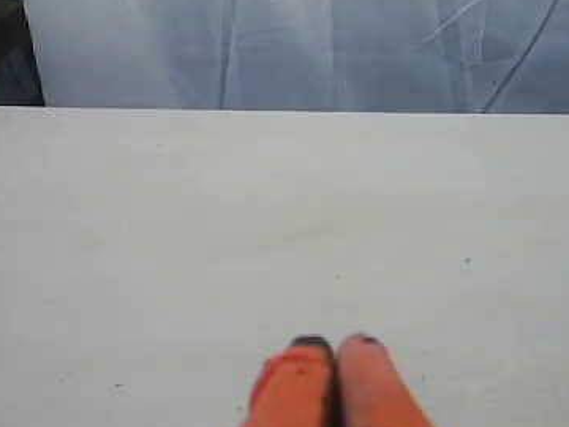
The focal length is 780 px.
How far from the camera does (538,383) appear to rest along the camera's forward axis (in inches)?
15.76

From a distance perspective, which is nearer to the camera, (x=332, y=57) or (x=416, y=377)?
(x=416, y=377)

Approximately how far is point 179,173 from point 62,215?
0.316ft

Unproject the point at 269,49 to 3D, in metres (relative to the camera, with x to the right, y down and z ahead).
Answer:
(-0.016, -0.174, 0.822)

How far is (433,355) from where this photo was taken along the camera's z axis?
42.2 centimetres

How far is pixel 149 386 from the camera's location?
410 mm

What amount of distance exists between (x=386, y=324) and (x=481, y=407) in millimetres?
77

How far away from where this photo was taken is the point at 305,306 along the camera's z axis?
18.21 inches

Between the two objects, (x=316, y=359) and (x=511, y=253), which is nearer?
(x=316, y=359)

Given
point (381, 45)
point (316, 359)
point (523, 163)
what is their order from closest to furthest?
point (316, 359) < point (523, 163) < point (381, 45)

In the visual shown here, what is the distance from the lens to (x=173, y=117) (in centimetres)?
70.7

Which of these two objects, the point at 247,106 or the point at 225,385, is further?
the point at 247,106

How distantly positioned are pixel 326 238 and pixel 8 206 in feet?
0.761

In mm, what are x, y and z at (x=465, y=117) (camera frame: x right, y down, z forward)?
(164, -87, 695)

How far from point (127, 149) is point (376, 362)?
56.6 centimetres

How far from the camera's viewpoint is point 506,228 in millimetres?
530

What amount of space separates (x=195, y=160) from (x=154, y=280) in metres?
0.165

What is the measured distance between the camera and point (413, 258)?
1.644ft

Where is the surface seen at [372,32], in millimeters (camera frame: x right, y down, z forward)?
(92, -190, 805)

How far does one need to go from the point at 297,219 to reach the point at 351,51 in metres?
0.327

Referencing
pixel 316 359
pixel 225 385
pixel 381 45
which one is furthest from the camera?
pixel 381 45

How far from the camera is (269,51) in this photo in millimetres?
823

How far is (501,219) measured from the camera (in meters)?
0.542
